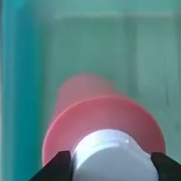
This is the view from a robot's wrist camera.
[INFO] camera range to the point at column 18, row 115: 233 mm
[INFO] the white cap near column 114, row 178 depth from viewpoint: 88 mm
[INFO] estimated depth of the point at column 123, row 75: 257 mm
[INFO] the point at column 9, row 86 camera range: 222 mm
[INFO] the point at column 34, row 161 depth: 261 mm
